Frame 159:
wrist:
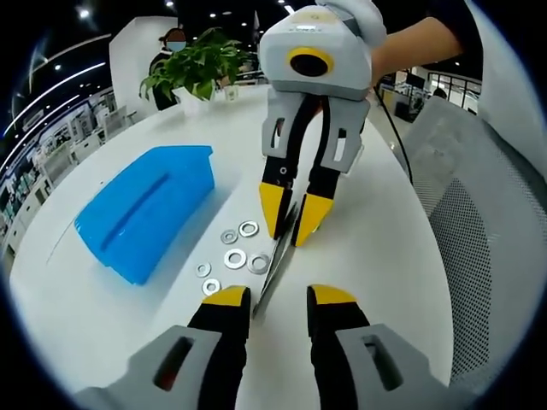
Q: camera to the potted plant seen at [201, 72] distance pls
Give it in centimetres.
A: 42.6 cm
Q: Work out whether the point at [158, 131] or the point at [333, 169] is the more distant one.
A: the point at [158, 131]
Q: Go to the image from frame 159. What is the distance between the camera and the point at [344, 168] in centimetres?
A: 12.5 cm
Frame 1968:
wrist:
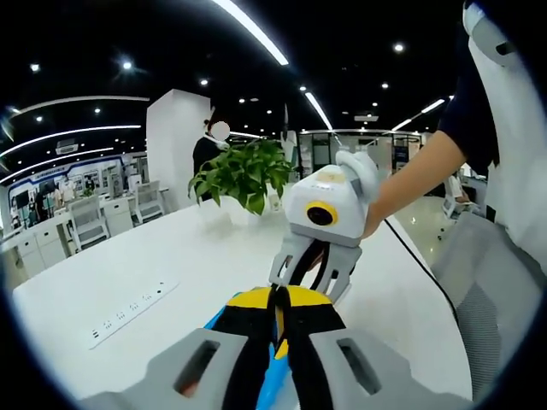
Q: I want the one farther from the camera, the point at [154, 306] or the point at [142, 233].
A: the point at [142, 233]
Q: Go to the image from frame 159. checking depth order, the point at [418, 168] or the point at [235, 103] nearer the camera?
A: the point at [418, 168]
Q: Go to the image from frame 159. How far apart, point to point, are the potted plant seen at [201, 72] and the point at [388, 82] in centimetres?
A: 594.5 cm
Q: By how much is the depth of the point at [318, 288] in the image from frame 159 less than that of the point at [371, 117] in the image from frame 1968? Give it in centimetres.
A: 458.1 cm
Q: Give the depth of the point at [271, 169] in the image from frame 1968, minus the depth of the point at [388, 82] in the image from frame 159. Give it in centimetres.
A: -310.8 cm
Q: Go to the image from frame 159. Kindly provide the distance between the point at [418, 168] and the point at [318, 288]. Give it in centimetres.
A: 29.2 cm
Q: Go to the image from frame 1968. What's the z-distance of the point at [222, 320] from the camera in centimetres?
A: 6.5 cm
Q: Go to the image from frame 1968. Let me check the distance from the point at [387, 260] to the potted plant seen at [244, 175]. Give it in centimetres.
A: 50.7 cm
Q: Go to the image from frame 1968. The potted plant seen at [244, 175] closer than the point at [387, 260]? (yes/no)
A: no
